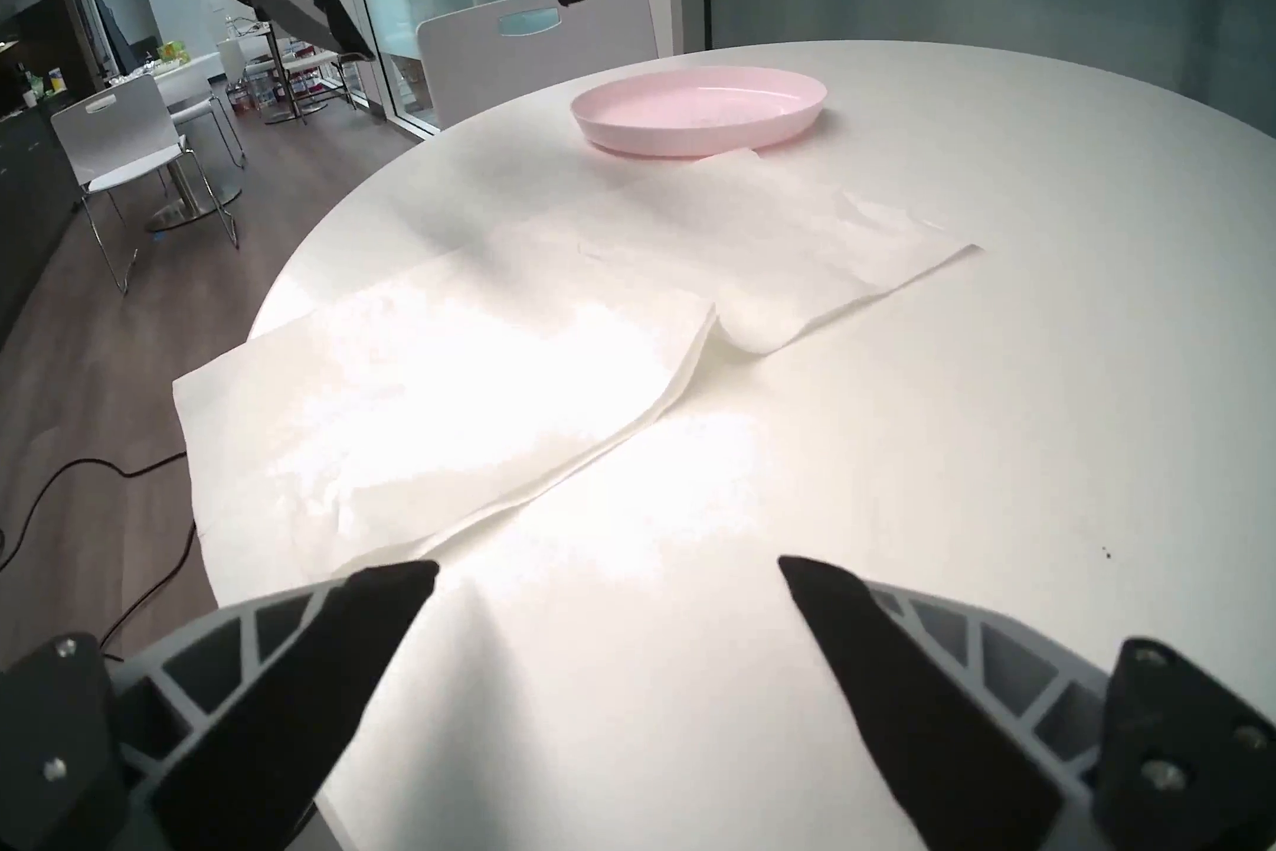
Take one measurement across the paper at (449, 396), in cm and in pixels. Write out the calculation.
Physical size: about 19.5 cm
Endpoints: (193, 508), (689, 293)
Apparent size = sqrt((689 - 193)^2 + (508 - 293)^2) = 541 px
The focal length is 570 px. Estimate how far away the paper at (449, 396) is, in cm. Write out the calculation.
Depth = focal length * physical size / apparent size = 570 * 19.5 / 541 = 20.5 cm
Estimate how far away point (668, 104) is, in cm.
45.3
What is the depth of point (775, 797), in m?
0.10
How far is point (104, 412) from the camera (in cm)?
162.2
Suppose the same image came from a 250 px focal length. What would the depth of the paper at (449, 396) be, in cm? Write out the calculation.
Depth = focal length * physical size / apparent size = 250 * 19.5 / 541 = 9.0 cm
